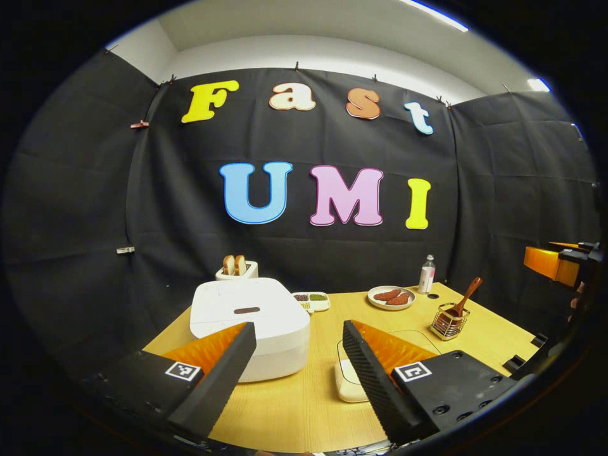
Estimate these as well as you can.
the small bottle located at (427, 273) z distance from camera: 75.5 cm
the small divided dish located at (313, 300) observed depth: 73.7 cm
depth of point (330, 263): 88.2 cm
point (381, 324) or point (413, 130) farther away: Point (413, 130)
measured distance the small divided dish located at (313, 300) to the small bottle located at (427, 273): 51.7 cm
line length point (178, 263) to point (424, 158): 140.7 cm
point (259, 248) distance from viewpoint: 87.4 cm
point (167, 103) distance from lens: 75.2 cm
